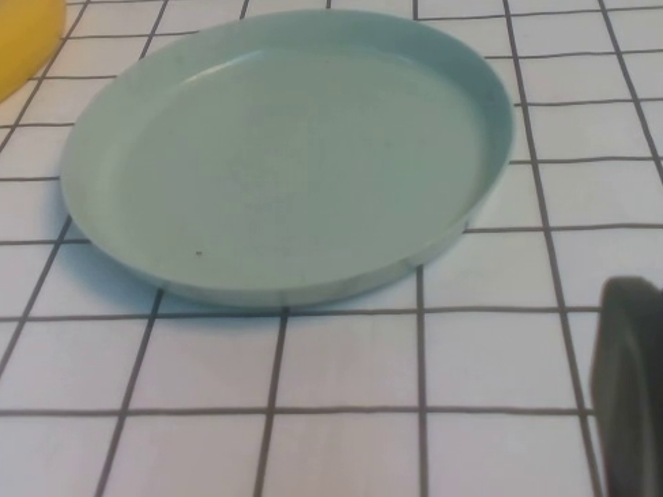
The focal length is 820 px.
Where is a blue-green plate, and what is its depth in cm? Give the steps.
Position in the image: (283, 159)
Endpoints: (66, 204), (512, 114)
Size in pixels = √((512 − 66)² + (204 − 114)²) = 455 px
Actual size ≈ 18.7 cm
Distance from the camera = focal length × actual size / size in pixels = 820 × 18.7 / 455 = 33.7 cm
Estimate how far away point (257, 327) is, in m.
0.297
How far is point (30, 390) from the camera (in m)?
0.287
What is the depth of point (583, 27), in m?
0.426
